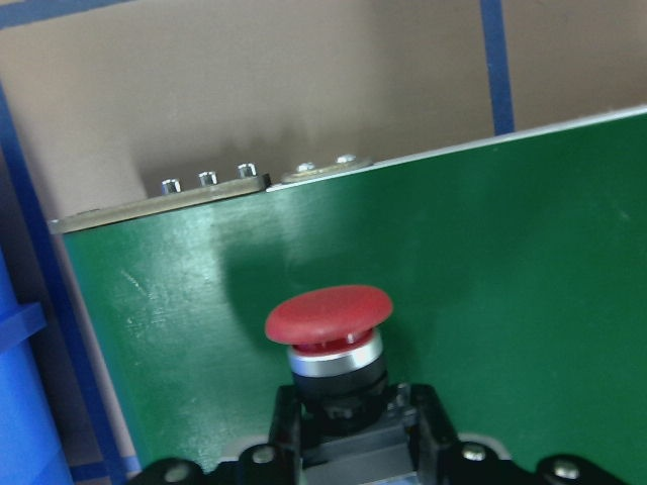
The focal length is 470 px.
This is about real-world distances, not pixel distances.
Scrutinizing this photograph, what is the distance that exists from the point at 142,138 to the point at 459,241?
15.9cm

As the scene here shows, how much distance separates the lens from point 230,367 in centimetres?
18.3

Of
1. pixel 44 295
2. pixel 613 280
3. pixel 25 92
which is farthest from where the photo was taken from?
pixel 44 295

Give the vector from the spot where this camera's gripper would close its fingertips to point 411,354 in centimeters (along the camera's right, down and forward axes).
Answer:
(2.1, -1.5, 2.3)

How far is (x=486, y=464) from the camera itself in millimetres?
109

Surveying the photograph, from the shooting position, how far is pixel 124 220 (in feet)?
0.55

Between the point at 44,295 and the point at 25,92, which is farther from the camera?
the point at 44,295

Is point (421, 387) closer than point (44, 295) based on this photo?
Yes

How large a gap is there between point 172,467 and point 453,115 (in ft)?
0.64

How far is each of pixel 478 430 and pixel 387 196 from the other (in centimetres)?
10.3

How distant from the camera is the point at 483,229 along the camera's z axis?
6.81 inches

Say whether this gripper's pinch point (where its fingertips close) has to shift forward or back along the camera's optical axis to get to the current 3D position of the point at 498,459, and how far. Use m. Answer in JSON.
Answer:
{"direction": "back", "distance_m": 0.049}

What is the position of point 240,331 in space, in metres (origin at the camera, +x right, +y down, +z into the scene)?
(-0.033, 0.033, 0.179)

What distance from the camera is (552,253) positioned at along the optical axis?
0.17 meters

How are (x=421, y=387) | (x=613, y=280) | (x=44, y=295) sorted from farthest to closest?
(x=44, y=295), (x=613, y=280), (x=421, y=387)

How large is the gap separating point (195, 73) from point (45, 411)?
19.5 cm

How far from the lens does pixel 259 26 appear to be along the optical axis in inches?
8.68

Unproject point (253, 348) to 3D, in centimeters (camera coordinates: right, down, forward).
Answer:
(-2.8, 4.0, 18.1)

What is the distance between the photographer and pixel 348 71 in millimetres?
225

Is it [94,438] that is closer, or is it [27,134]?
[27,134]

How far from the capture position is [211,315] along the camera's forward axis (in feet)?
0.58

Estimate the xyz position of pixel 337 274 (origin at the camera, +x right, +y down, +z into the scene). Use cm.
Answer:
(0.4, 1.1, 17.5)

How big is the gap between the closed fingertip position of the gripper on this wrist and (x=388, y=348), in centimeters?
3.0

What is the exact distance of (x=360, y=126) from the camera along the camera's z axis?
0.23m

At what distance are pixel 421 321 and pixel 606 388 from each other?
0.08 meters

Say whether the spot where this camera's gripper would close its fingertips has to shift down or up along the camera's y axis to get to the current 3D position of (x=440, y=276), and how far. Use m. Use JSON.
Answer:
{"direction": "up", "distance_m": 0.045}

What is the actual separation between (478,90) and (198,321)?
168 mm
